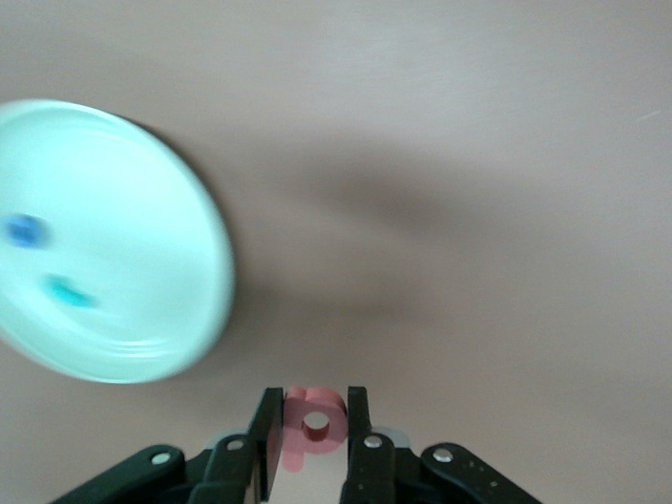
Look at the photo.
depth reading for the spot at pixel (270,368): 31.5 centimeters
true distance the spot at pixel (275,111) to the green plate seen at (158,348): 19.4 centimeters
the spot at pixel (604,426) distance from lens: 30.0 centimeters
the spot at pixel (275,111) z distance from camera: 25.3 centimeters
